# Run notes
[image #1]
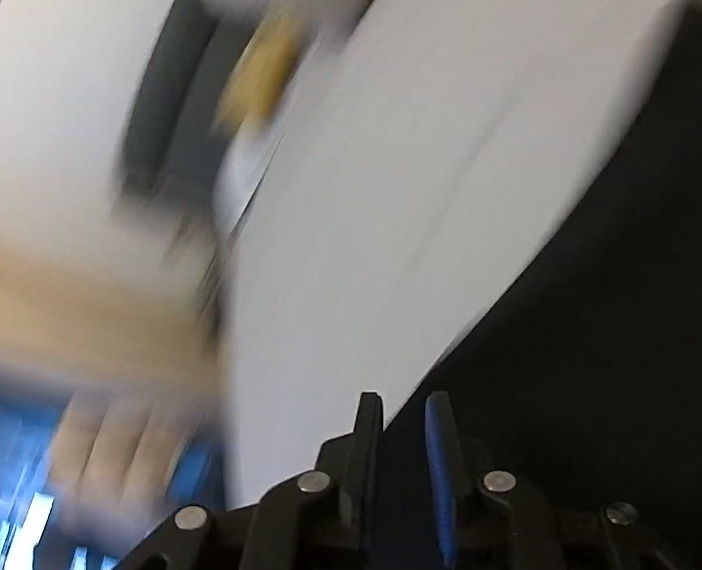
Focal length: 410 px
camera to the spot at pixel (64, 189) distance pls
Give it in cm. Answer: 167.8
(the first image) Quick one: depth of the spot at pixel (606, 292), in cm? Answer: 13.9
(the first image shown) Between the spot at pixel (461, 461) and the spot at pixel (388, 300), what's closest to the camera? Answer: spot at pixel (461, 461)
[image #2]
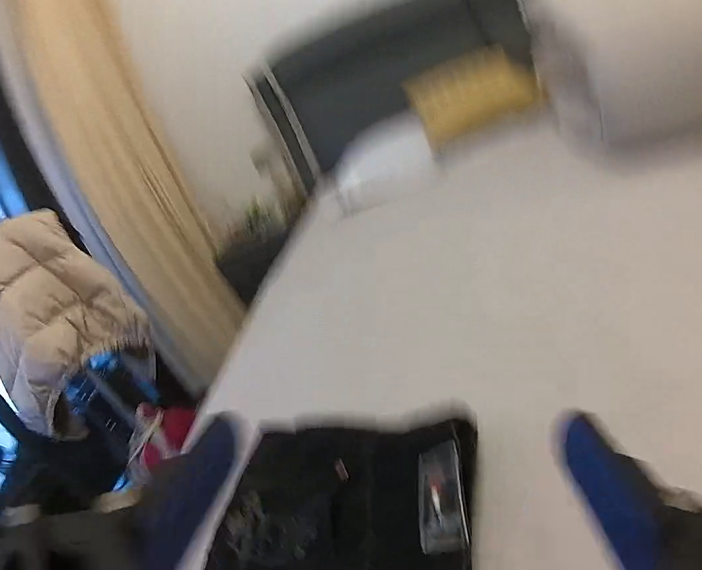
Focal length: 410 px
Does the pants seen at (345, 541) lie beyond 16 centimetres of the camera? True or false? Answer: true
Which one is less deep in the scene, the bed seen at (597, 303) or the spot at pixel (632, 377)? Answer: spot at pixel (632, 377)
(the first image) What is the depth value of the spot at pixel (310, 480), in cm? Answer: 7.7
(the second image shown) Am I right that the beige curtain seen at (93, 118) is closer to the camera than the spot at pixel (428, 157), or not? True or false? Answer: false
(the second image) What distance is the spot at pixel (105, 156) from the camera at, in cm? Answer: 137.2
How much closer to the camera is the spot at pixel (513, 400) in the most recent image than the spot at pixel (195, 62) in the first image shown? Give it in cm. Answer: 118.9
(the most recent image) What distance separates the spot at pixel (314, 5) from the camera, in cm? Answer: 147.1
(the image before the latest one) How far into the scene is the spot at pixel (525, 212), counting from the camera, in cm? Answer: 19.3
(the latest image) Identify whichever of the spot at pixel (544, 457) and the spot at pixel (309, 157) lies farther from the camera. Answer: spot at pixel (309, 157)
